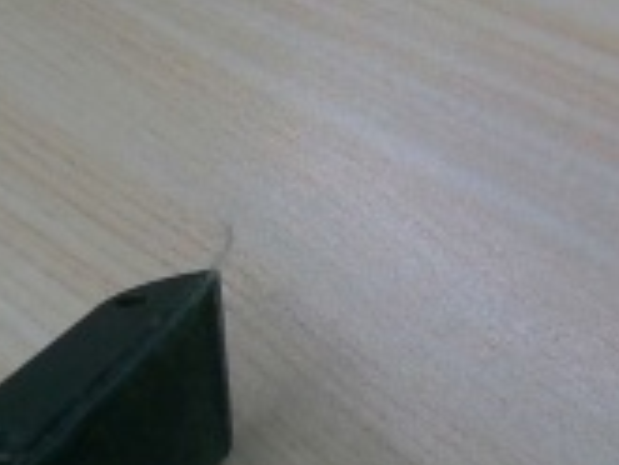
* **the spot at (249, 403) depth estimate (centimeters):** 11
* **the spot at (114, 103) camera range (centimeters):** 14
* **the spot at (579, 298) camera distance (centimeters):** 11
* **nearest to cam (the spot at (392, 95)|the spot at (155, 361)):** spot at (155, 361)
* **far object the spot at (5, 1) vs the spot at (575, 331):** spot at (5, 1)
